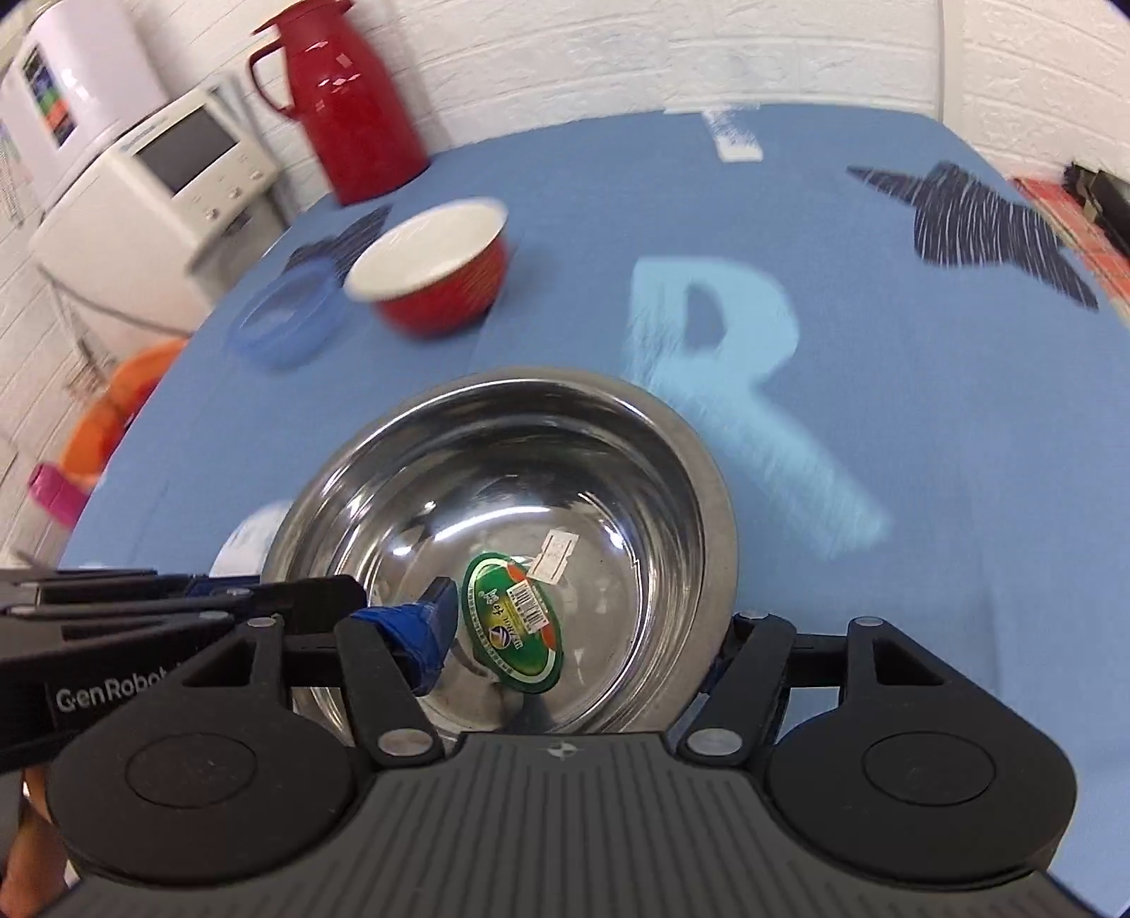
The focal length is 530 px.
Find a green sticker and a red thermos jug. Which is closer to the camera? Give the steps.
Green sticker: pixel (511, 628), depth ≈ 14.2 cm
Red thermos jug: pixel (350, 98), depth ≈ 48.6 cm
Depths: 14.2 < 48.6
Closer: green sticker
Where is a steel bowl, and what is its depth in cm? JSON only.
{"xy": [509, 460], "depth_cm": 17.9}
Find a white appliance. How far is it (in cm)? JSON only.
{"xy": [163, 184], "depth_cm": 47.4}
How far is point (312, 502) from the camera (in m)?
0.154
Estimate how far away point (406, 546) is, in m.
0.173
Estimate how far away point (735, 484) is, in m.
0.213
